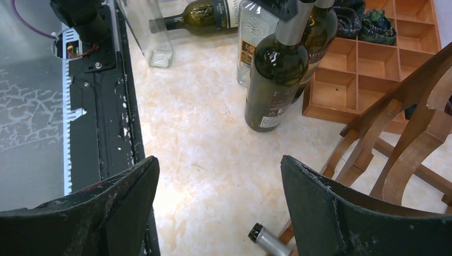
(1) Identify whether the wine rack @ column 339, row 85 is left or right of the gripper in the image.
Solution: right
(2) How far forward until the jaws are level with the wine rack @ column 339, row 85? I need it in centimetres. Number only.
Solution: 30.9
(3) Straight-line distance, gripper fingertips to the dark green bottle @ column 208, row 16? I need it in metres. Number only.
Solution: 0.441
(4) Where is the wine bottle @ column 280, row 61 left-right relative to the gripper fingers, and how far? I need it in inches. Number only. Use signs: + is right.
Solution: 2.7
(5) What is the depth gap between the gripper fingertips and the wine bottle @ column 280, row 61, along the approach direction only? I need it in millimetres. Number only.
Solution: 160
